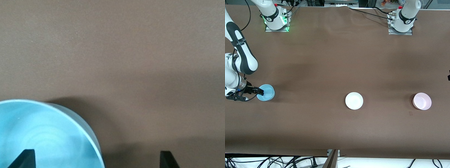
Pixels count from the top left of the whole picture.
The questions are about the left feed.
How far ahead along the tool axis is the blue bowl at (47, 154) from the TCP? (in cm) roughly 2.5 centimeters
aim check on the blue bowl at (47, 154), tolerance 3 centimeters no
